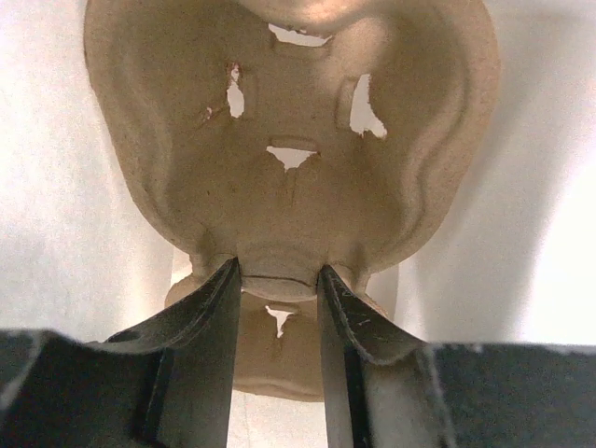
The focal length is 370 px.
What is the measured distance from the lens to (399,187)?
116mm

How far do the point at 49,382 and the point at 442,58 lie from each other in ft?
0.332

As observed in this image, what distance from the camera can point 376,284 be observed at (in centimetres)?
16.9

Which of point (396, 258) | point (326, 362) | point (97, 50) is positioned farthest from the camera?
point (396, 258)

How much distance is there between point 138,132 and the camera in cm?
10.5

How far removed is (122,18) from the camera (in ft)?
0.299

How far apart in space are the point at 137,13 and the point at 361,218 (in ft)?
0.304

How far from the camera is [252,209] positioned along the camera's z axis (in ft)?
0.442

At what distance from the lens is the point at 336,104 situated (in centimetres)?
13.4

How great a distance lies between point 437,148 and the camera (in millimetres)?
103

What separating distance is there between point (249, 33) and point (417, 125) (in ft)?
0.196

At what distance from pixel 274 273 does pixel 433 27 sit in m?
0.089

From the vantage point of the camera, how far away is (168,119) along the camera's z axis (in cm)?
10.7

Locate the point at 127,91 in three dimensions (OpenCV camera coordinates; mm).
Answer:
(-47, -36, 99)

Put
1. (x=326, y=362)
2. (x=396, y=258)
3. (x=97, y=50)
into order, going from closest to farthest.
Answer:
(x=326, y=362) < (x=97, y=50) < (x=396, y=258)

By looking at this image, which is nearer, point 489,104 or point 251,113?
point 489,104

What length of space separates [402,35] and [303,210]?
0.213 ft

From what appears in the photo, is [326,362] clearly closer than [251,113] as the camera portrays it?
Yes

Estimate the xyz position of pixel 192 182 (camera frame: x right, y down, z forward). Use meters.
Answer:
(-0.036, -0.014, 0.124)

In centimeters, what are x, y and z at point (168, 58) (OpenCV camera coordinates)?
(-3.7, -4.7, 10.2)

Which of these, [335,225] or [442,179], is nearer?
[442,179]

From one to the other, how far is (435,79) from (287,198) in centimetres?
6.4

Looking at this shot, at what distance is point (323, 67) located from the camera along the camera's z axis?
0.409 feet
